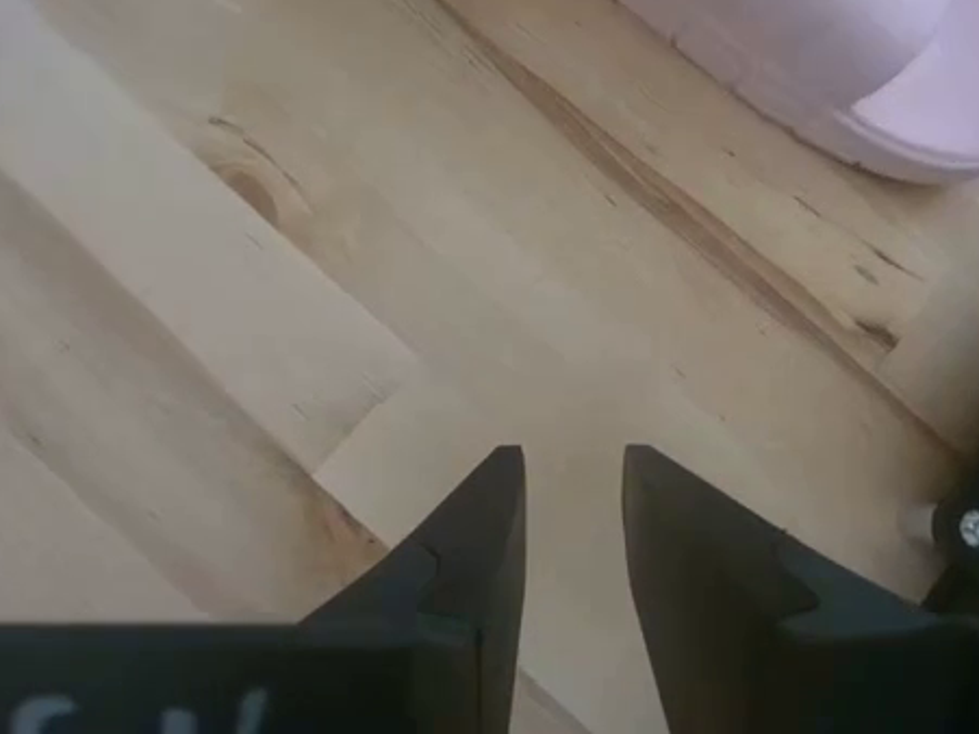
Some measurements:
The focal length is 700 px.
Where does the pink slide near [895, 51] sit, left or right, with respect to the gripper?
right

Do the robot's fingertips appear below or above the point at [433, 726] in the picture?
Above.

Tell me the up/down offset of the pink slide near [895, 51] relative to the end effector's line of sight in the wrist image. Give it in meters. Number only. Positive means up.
0.065

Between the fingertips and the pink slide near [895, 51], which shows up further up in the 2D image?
The pink slide near [895, 51].

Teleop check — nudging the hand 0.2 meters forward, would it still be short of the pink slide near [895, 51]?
No.

